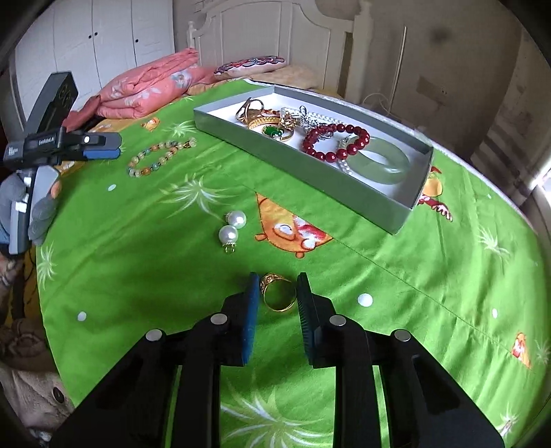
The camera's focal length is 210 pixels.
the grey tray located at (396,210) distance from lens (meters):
0.140
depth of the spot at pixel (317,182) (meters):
0.181
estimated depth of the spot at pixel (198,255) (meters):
0.141
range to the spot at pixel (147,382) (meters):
0.040
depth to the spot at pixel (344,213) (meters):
0.171
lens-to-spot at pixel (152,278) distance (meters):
0.128
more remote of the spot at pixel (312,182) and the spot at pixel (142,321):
spot at pixel (312,182)
